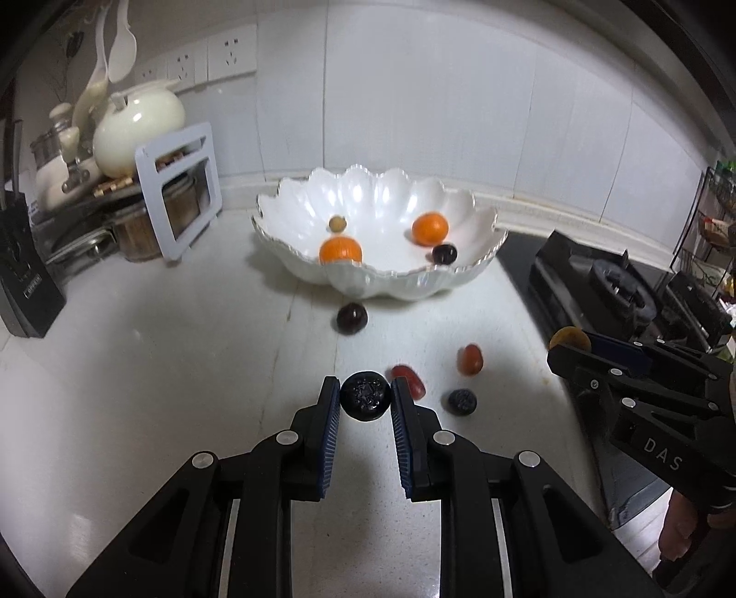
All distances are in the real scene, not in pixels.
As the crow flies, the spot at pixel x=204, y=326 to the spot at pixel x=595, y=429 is 38 centimeters.
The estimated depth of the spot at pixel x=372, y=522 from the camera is 14 centimeters.
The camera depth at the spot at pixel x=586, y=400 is 19 centimeters.
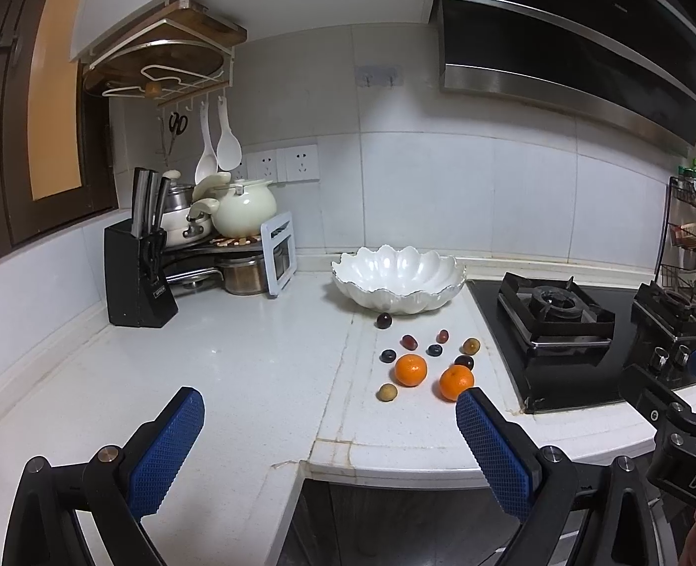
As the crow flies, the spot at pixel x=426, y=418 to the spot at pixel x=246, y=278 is 50 centimeters.
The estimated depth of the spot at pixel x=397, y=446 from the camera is 30 centimeters.
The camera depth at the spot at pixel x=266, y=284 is 70 centimeters.
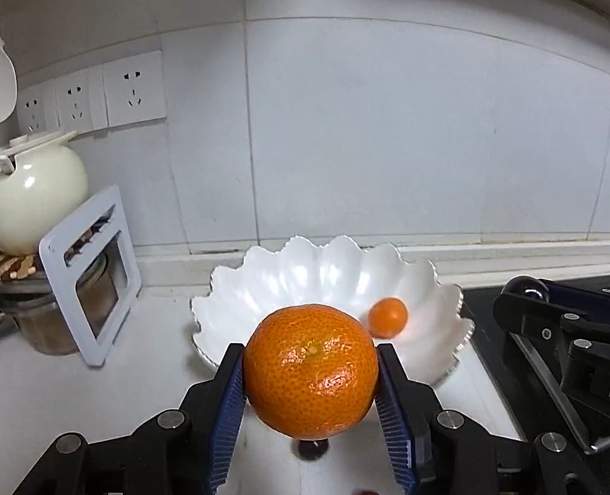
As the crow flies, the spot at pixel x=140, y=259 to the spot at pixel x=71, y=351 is 18 centimeters.
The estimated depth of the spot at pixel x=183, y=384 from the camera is 34 centimeters.
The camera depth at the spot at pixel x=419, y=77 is 40 centimeters.
